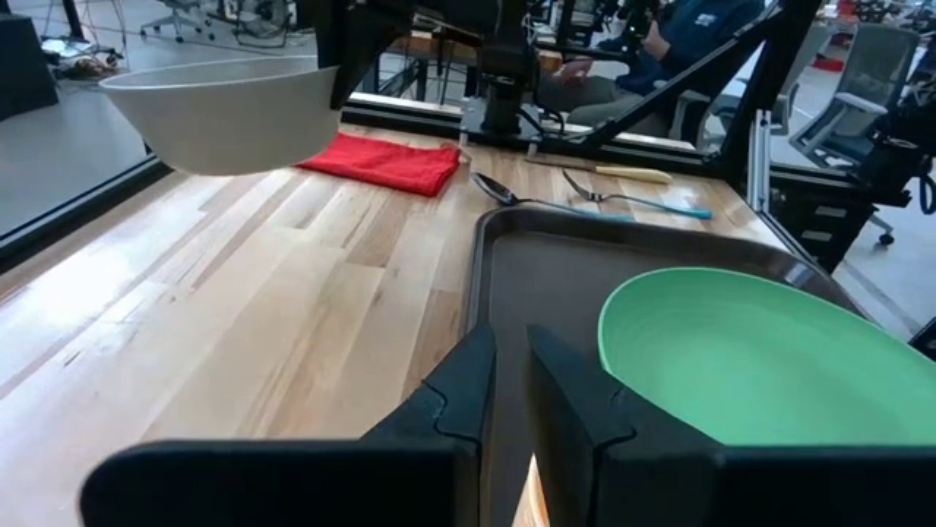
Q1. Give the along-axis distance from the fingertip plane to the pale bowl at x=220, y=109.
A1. 20.7 centimeters.

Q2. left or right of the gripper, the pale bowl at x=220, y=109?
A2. Left.

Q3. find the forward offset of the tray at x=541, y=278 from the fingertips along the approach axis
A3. 32.4 centimeters.

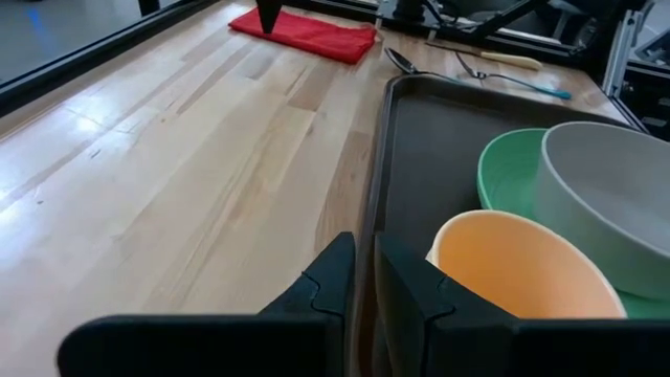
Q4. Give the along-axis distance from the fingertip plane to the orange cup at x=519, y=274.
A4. 6.4 centimeters.

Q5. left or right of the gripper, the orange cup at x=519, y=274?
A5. Right.

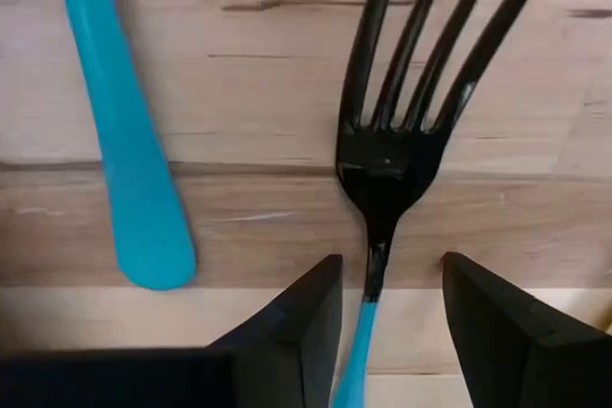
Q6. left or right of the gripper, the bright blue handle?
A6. Left.

